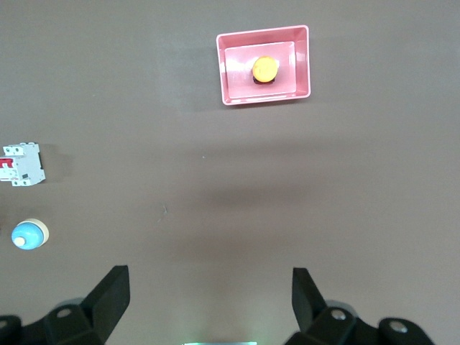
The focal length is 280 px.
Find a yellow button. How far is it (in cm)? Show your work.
Position in the image: (264, 68)
Edges: (265, 56), (265, 82)
Apparent size = 82 − 56 = 26 px
Physical size ≈ 3.8 cm
Distance = focal length × physical size ÷ apparent size = 280 × 3.8 ÷ 26 = 40.9 cm
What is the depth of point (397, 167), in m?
0.549
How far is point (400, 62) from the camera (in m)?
0.501
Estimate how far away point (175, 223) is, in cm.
58.8
